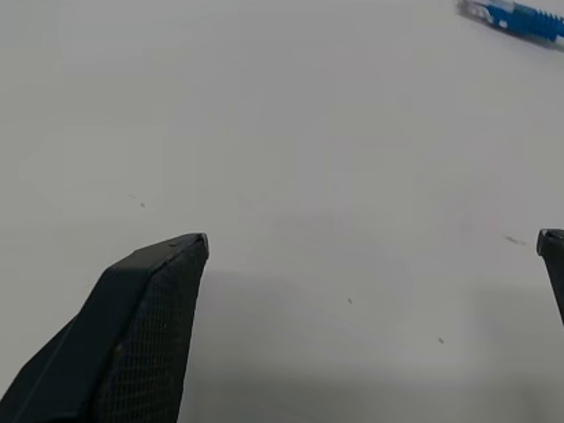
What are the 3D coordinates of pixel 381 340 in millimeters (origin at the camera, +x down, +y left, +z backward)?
(27, -21, -114)

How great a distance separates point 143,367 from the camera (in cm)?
7.1

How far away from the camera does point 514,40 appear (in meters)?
0.193

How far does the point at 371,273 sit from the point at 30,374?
0.077m

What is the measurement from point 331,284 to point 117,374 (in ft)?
0.211

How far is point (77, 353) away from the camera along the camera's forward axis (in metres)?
0.064

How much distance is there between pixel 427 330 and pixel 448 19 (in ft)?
0.429

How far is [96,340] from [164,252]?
0.081 feet

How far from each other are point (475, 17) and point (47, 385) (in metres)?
0.194

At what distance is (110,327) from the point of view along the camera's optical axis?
0.067 m

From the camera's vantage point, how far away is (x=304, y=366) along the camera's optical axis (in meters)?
0.108

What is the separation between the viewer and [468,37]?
0.627 ft

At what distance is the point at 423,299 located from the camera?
0.119 meters

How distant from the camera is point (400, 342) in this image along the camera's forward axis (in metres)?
0.114

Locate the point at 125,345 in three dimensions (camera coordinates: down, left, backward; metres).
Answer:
(0.016, 0.019, -0.066)

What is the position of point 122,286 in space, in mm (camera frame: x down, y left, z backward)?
(10, 21, -74)

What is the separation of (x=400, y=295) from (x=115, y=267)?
6.6 centimetres

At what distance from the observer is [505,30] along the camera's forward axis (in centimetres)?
19.7
